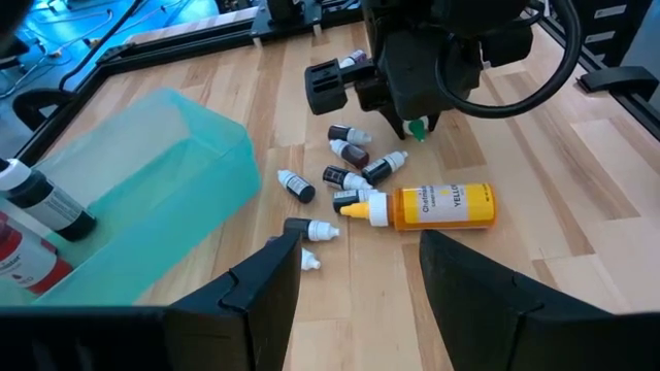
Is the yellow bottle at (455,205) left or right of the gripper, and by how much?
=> right 3.2 inches
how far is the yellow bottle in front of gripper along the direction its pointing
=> roughly 5.2 inches
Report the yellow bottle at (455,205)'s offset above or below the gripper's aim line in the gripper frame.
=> down 1.6 inches
